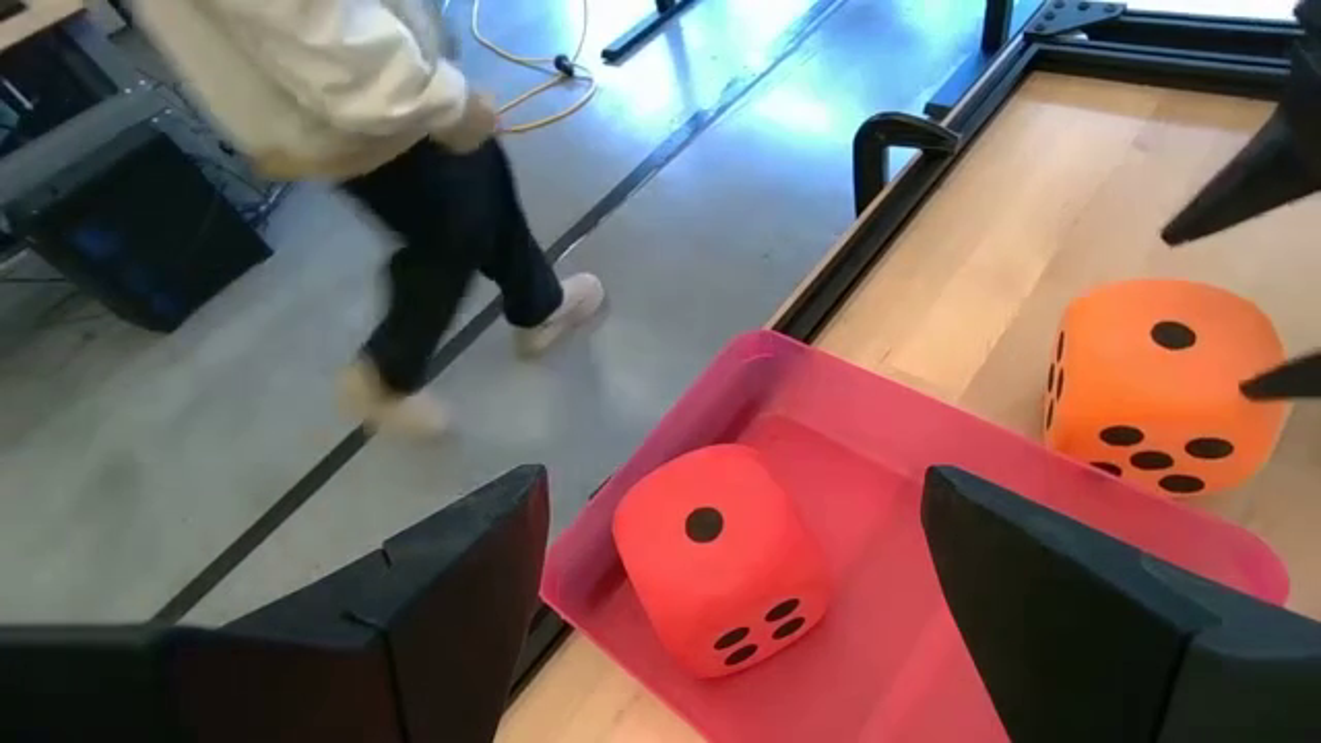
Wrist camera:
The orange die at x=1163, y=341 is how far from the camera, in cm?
32.1
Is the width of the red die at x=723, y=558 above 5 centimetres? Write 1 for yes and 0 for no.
1
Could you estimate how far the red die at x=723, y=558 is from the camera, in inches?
11.1
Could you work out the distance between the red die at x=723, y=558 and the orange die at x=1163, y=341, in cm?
24.0
